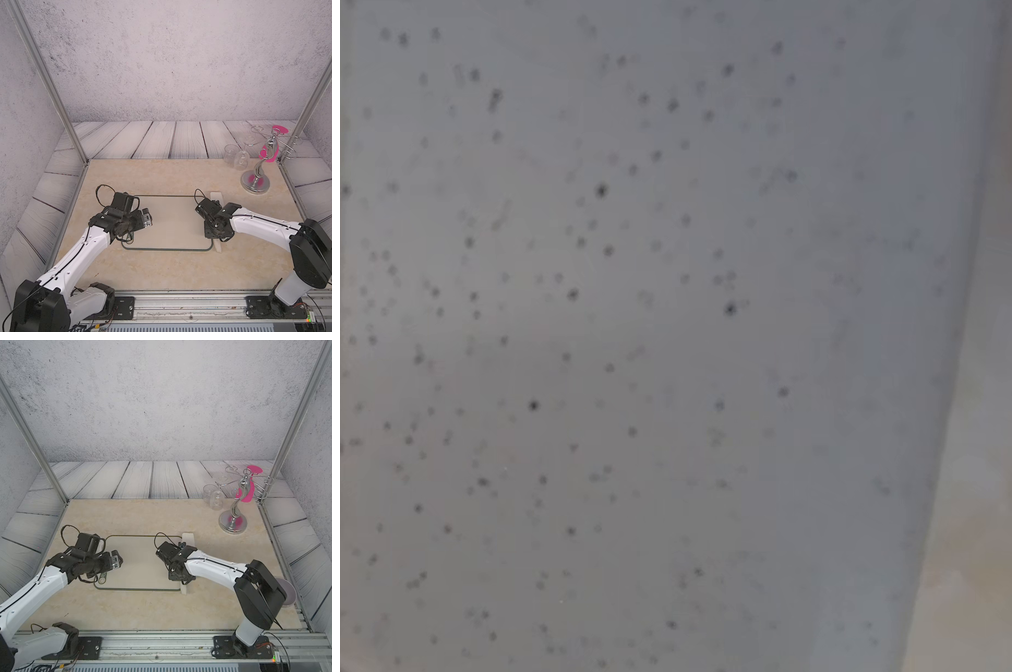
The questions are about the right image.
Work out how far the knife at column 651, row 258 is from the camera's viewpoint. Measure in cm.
About 8.7 centimetres.

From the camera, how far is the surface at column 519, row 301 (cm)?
About 8.2 centimetres.

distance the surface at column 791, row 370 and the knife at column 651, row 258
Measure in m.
About 0.021 metres.

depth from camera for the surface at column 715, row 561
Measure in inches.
About 3.6 inches.

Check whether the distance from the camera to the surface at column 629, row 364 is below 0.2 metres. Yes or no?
Yes.

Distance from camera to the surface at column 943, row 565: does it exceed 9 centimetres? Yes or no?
Yes.

